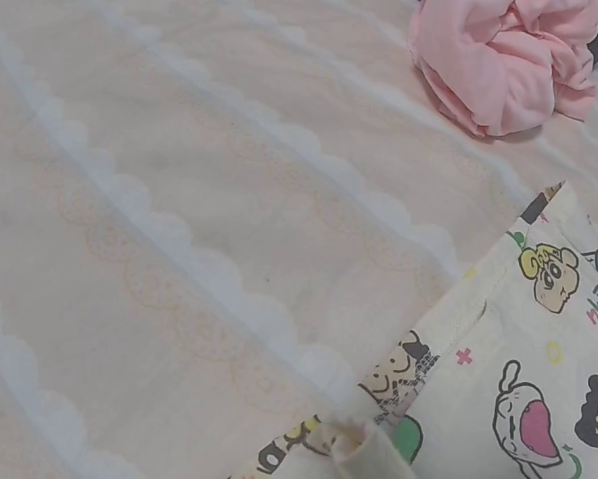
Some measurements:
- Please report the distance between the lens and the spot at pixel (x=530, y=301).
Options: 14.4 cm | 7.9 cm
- 14.4 cm
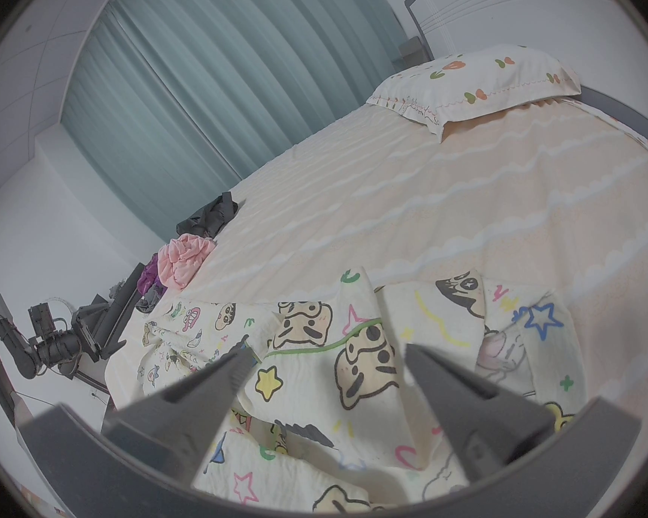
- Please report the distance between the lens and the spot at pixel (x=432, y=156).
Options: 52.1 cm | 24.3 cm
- 24.3 cm
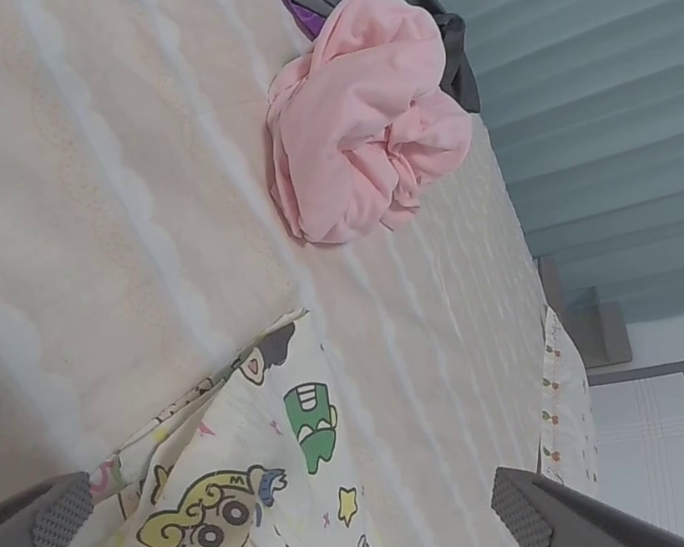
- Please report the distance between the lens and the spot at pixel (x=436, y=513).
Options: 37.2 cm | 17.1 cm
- 37.2 cm
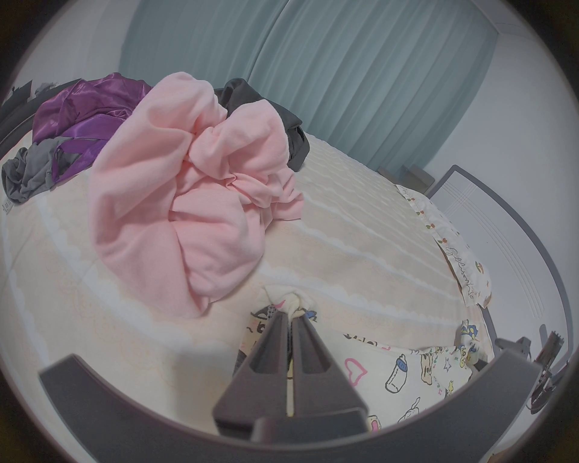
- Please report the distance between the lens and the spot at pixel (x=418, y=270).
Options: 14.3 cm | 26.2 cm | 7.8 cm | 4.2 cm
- 26.2 cm
